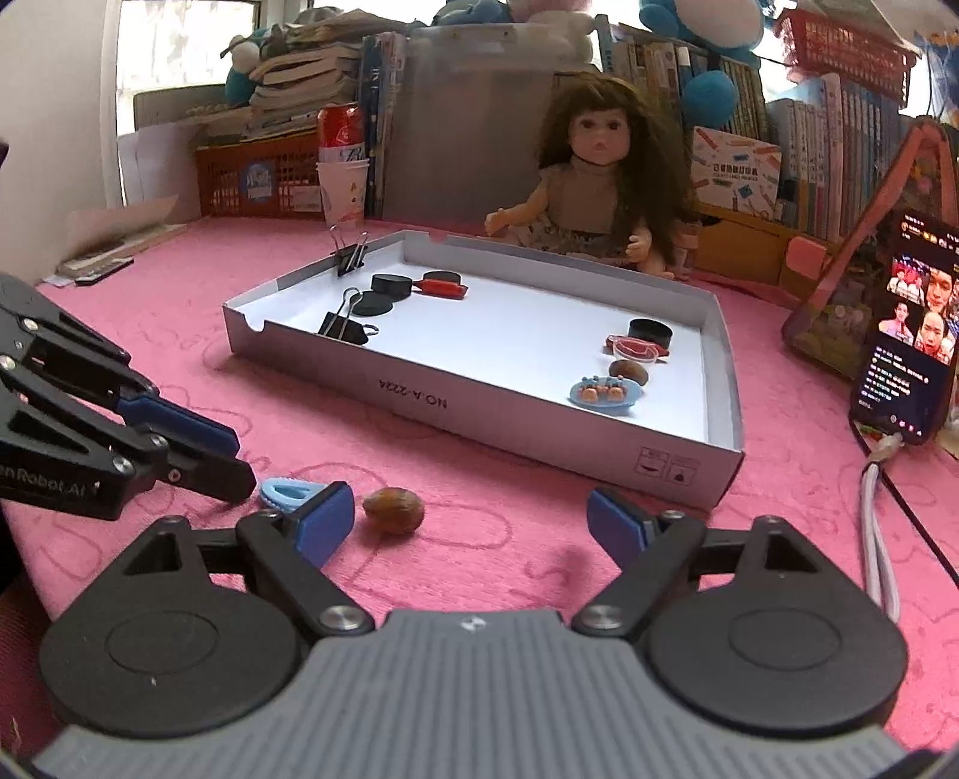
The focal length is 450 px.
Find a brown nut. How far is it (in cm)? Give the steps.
Location: (394, 510)
Edge pixels: (363, 509), (425, 513)
Apparent size = sqrt((425 - 363)**2 + (513 - 509)**2) = 62 px
Physical size ~ 2.3 cm
Distance = focal length * physical size / apparent size = 450 * 2.3 / 62 = 16.7 cm
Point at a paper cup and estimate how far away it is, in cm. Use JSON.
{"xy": [342, 189], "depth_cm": 55.5}
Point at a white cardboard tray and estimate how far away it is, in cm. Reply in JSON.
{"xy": [480, 414], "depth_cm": 20.1}
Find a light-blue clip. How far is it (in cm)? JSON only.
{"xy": [286, 493], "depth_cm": 16.5}
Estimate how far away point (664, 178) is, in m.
0.408
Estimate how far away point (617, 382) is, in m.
0.236
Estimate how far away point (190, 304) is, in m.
0.344
